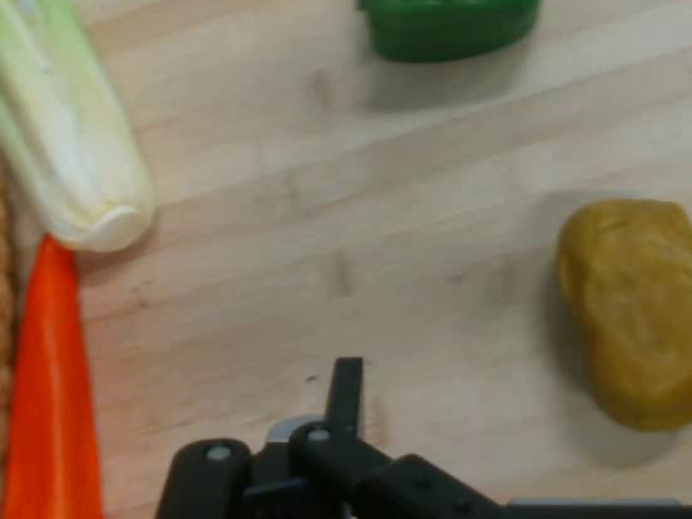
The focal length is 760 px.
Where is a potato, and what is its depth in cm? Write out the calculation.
Location: (639, 309)
Edge pixels: (609, 200), (681, 428)
Span in pixels = √((681 − 609)² + (428 − 200)²) = 239 px
Real span ≈ 9.5 cm
Depth = focal length × real span / span in pixels = 760 × 9.5 / 239 = 30.2 cm
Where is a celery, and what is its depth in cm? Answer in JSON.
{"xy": [69, 144], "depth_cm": 37.8}
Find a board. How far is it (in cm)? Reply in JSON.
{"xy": [351, 233], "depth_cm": 37.3}
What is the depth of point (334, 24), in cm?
40.0
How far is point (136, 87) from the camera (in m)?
0.418
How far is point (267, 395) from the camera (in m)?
0.366
